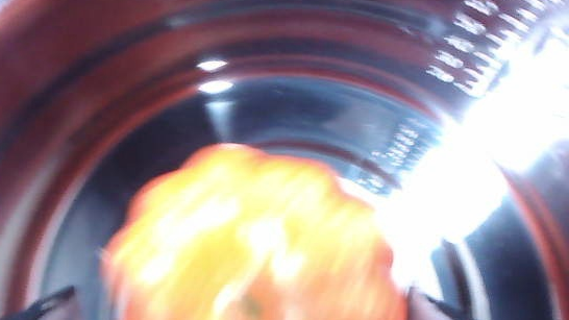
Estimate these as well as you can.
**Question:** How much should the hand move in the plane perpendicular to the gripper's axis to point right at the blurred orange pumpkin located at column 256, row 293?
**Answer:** 0.003m to the right / 0.013m up

